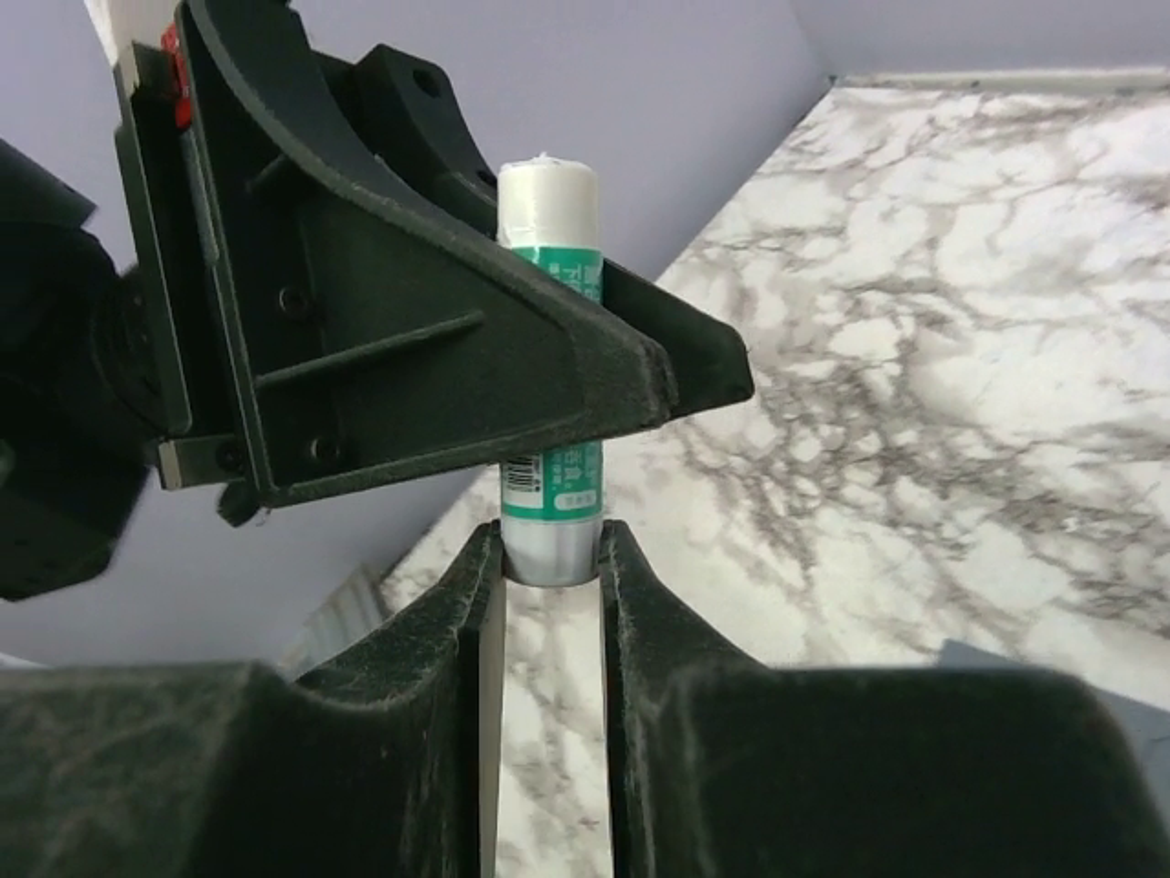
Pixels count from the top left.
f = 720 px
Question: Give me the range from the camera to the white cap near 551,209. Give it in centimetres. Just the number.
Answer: 12

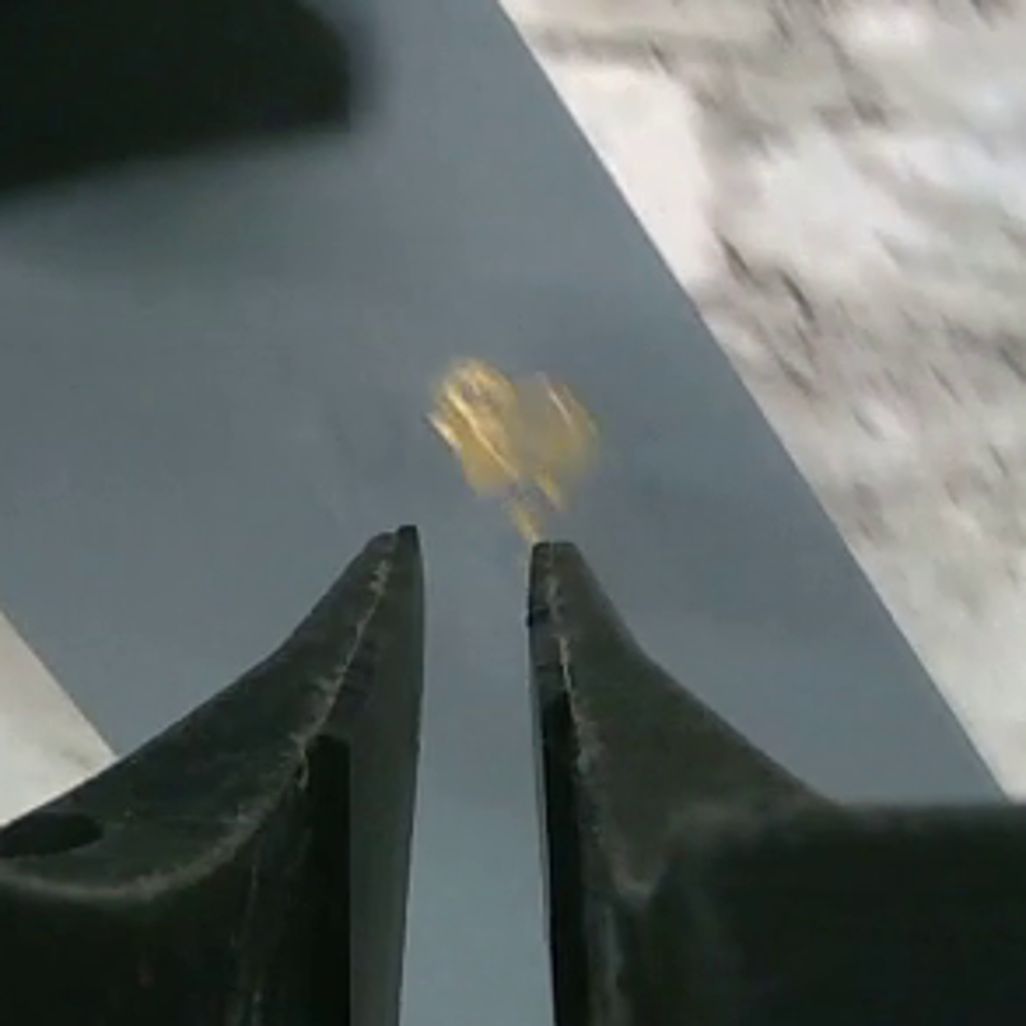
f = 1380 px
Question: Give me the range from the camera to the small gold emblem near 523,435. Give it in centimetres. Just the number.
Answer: 19

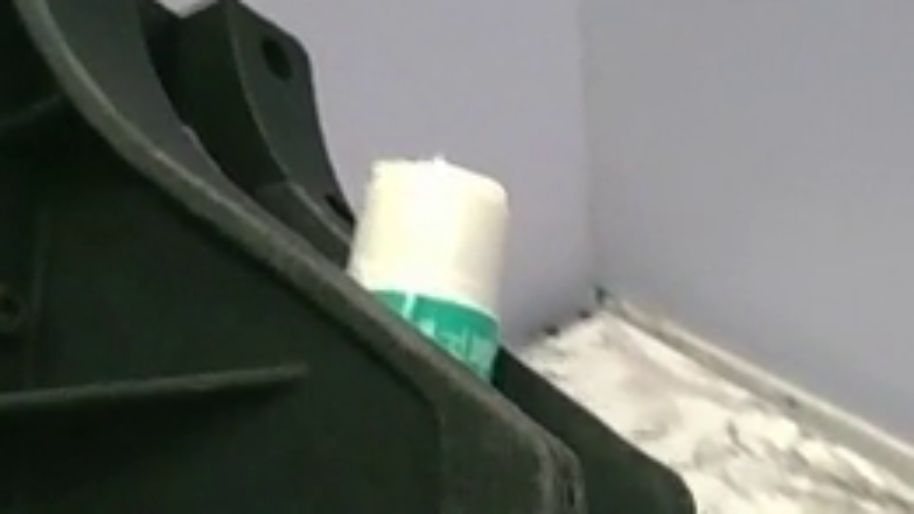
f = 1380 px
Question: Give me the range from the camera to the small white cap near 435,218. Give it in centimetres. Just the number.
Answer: 15

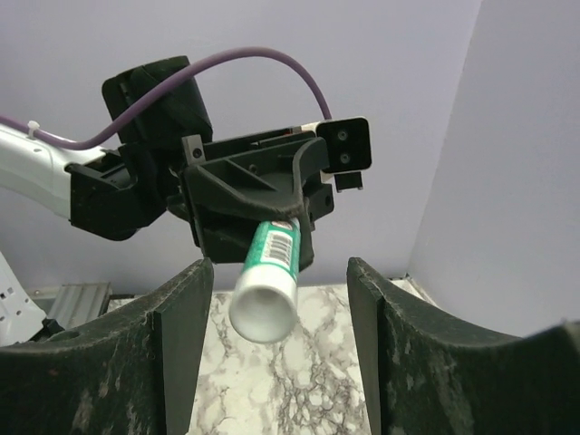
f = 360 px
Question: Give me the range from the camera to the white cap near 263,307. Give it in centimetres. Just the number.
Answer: 10

